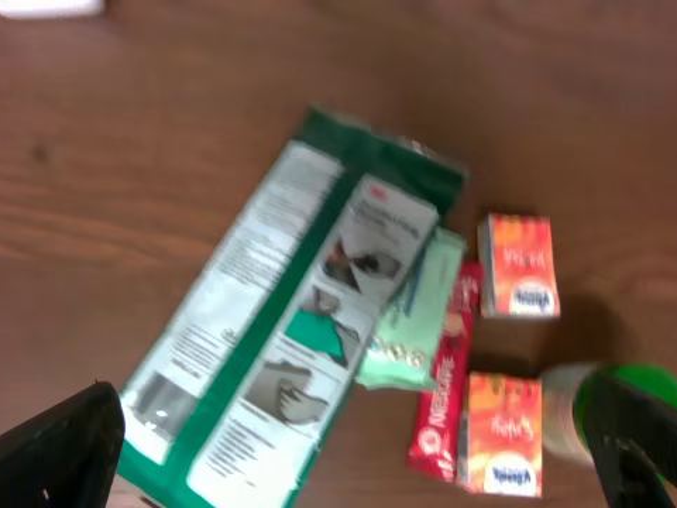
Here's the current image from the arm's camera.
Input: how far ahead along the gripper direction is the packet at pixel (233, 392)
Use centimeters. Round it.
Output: 16 centimeters
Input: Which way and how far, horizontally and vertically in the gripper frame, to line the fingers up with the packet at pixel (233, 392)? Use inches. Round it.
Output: 3 inches left and 5 inches down
